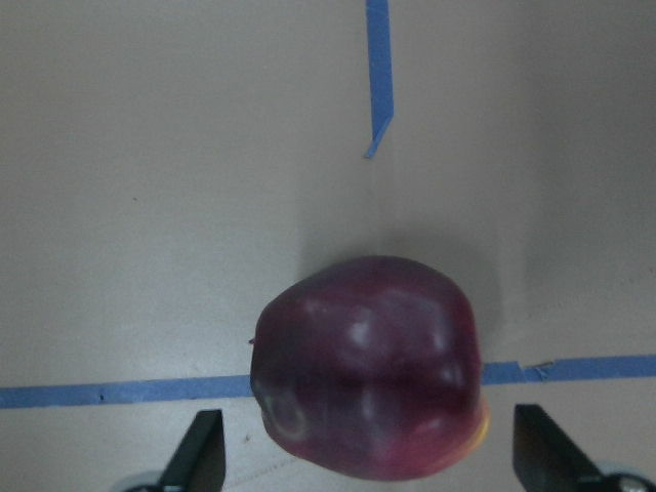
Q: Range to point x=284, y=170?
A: 0.212 m
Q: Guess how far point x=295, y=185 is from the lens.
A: 0.212 m
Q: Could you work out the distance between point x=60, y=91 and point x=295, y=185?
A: 0.116 m
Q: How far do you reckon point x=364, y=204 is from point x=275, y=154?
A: 0.046 m
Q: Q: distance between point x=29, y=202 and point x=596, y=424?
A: 0.274 m
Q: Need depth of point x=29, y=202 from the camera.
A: 0.219 m
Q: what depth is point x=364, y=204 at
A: 0.211 m
